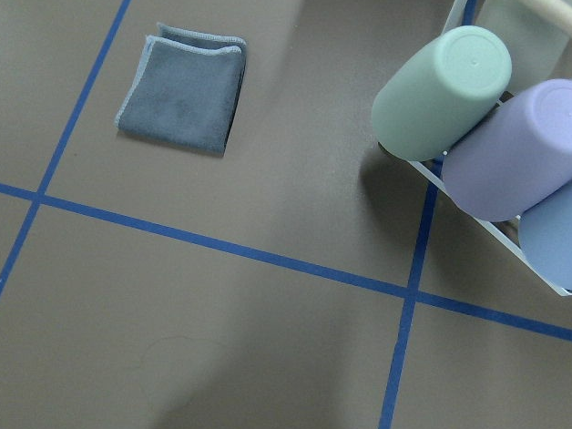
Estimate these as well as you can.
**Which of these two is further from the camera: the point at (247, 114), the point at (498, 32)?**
The point at (247, 114).

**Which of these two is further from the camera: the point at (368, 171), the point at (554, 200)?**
The point at (368, 171).

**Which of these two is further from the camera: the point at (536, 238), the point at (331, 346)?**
The point at (331, 346).

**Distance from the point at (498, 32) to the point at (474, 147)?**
0.105 m.

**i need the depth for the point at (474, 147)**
0.303 m.

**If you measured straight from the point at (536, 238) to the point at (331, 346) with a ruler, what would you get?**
0.192 m.

